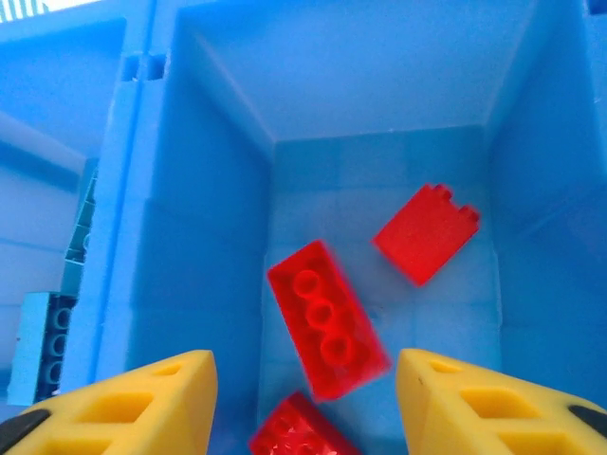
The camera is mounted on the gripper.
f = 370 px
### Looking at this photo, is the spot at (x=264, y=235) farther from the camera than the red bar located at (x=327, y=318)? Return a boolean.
true

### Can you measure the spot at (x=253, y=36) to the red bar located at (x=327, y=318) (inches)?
I'd say 4.7 in.

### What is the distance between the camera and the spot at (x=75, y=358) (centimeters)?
11.5 cm.

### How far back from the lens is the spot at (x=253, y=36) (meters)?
0.152 m from the camera.

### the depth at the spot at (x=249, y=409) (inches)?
7.6 in or so.

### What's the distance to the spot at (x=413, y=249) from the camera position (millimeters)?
Its depth is about 174 mm.

